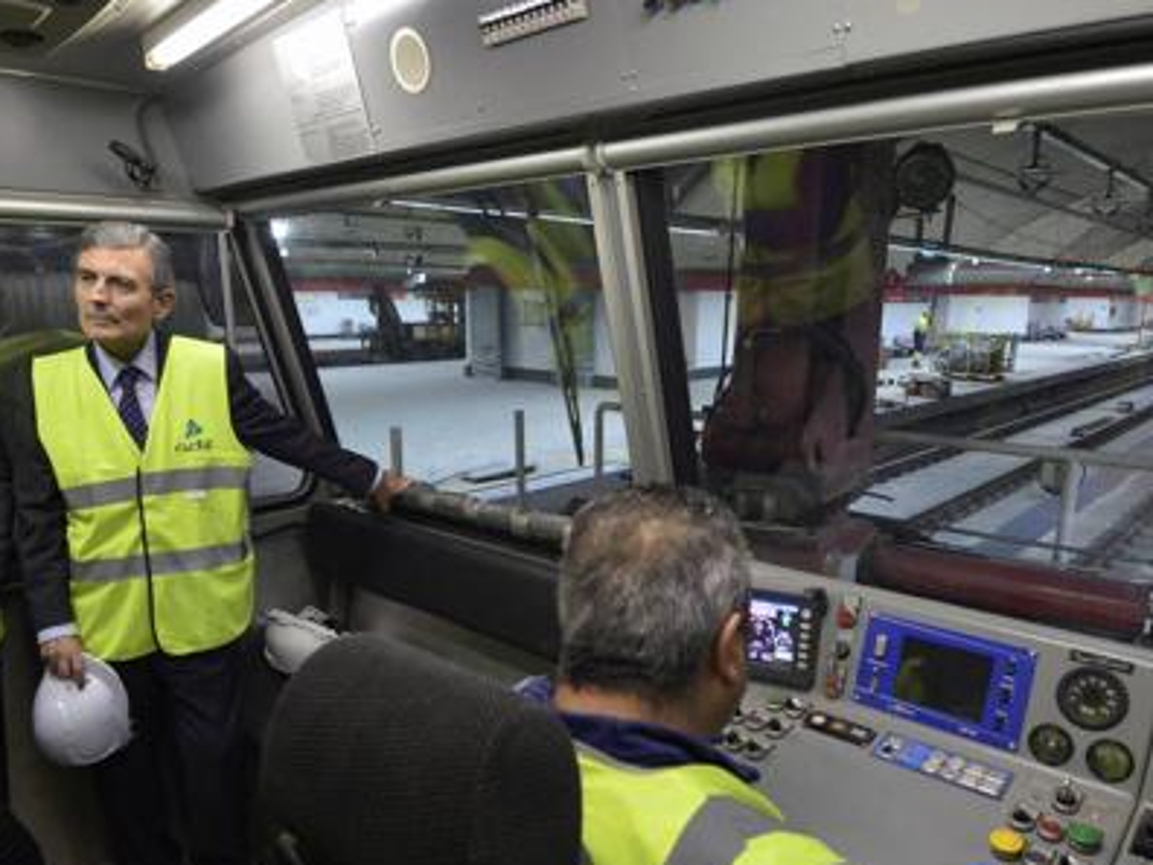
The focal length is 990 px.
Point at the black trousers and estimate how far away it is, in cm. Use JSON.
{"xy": [179, 770], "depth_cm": 274.9}
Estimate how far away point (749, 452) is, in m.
2.661
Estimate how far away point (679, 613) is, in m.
1.261
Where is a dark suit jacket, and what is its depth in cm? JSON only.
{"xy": [53, 508], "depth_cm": 238.3}
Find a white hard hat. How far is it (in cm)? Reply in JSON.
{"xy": [82, 715], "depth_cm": 228.0}
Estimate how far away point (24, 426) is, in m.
2.357
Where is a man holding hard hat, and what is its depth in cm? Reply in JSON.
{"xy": [155, 560], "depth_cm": 240.2}
